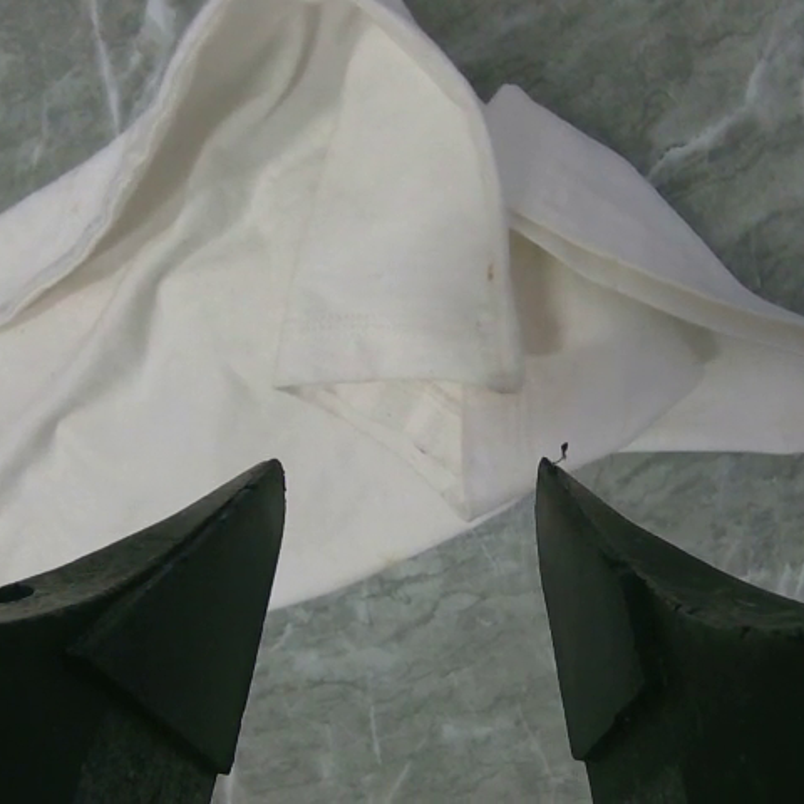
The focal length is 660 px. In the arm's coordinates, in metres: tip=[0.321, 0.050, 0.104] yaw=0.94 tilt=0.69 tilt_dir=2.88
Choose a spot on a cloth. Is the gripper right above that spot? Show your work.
Cloth: at (381, 283)
Where the gripper would land: (470, 415)
Offset right in the image: about -0.026 m
Offset up in the image: about 0.041 m
Image right, in the arm's axes = (cos(yaw), sin(yaw)) = (cos(0.94), sin(0.94)) = (0.590, 0.808)
Image up, in the arm's axes = (-sin(yaw), cos(yaw)) = (-0.808, 0.590)
Move = offset right * image right + offset up * image up = -0.026 * (0.590, 0.808) + 0.041 * (-0.808, 0.590) = (-0.048, 0.003) m
Goal = tip + move = (0.321, 0.050) + (-0.048, 0.003) = (0.273, 0.053) m
Distance to move = sqrt((-0.048)^2 + 0.003^2) = 0.048 m
Lined up (within 0.02 m)? 0.048 >= 0.02, so no
